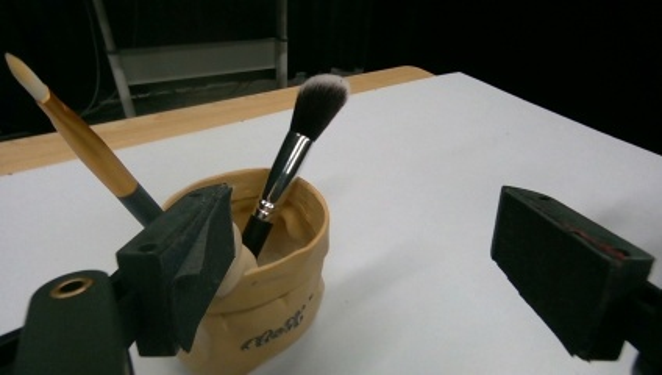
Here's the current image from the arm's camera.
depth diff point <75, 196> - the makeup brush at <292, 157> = 8.4 cm
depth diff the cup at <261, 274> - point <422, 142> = -24.7 cm
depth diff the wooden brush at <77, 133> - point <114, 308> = 2.7 cm
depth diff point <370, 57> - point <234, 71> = -23.2 cm
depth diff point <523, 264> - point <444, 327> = -11.9 cm
